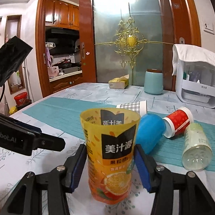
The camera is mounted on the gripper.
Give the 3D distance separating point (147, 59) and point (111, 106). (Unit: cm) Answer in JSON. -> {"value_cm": 49.6}
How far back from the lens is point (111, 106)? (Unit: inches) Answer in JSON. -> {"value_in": 17.6}
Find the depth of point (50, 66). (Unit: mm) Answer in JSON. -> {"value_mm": 1533}
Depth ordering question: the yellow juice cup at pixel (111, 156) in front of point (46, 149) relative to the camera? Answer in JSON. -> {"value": true}
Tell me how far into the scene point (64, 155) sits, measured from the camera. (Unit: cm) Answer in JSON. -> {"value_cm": 22.0}
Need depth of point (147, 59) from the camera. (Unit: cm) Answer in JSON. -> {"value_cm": 70.1}
